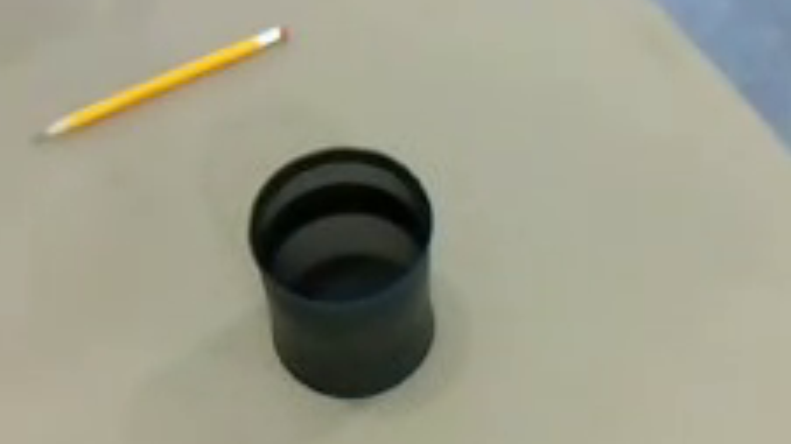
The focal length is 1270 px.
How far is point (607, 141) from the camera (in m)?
0.688
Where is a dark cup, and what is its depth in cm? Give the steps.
Position in the image: (344, 218)
Edge pixels: (341, 148), (341, 396)
Size in pixels = 396 − 148 = 248 px
Real size ≈ 12.1 cm
Distance = focal length × real size ÷ size in pixels = 1270 × 12.1 ÷ 248 = 62.0 cm
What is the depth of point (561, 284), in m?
0.647
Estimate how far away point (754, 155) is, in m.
0.679
